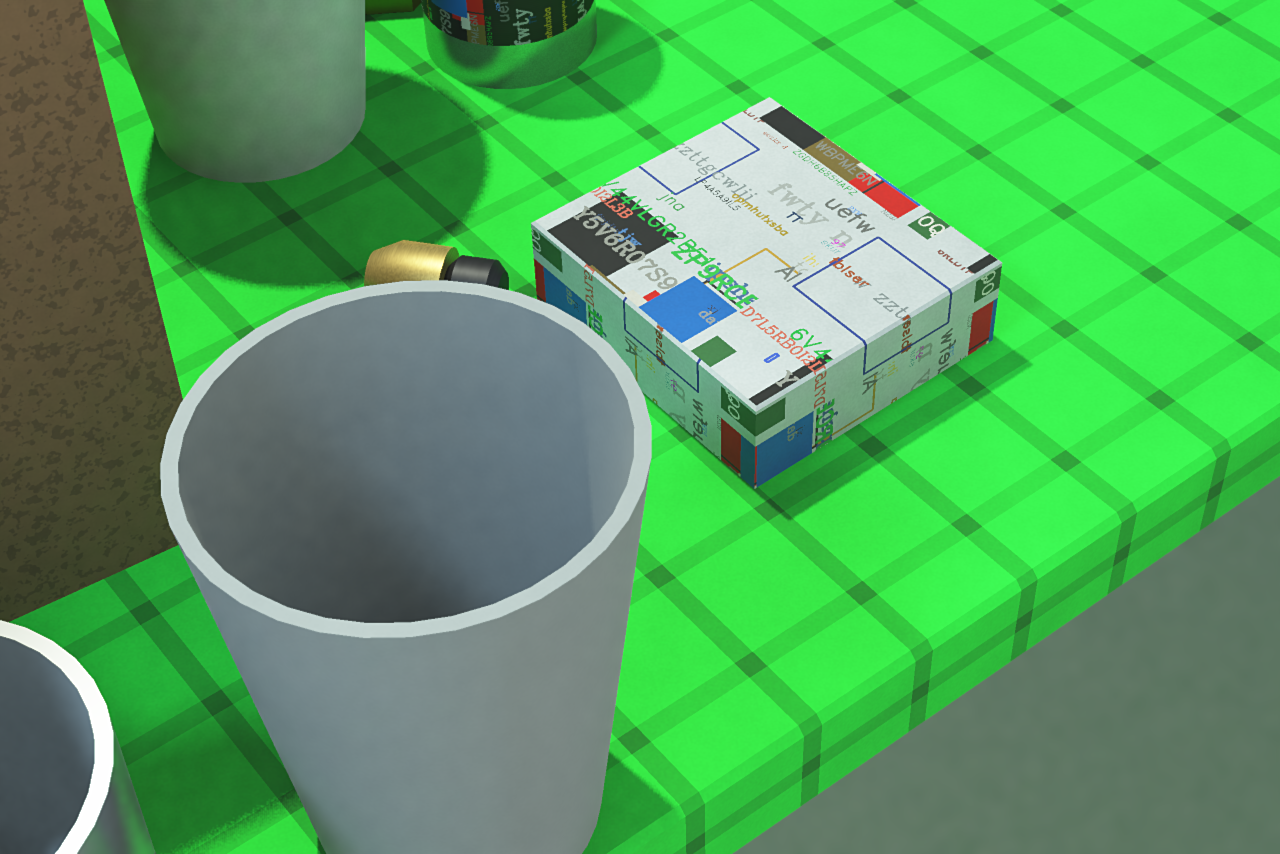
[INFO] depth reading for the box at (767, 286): 51.7 centimeters
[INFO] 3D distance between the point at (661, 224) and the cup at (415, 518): 12.9 centimeters
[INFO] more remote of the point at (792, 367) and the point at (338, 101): The point at (338, 101)
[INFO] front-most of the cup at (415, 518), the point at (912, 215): The cup at (415, 518)
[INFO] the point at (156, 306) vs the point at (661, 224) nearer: The point at (156, 306)
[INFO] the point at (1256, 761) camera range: 137.2 centimeters
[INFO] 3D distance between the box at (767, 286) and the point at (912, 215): 4.4 centimeters
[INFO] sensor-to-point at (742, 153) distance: 55.2 centimeters
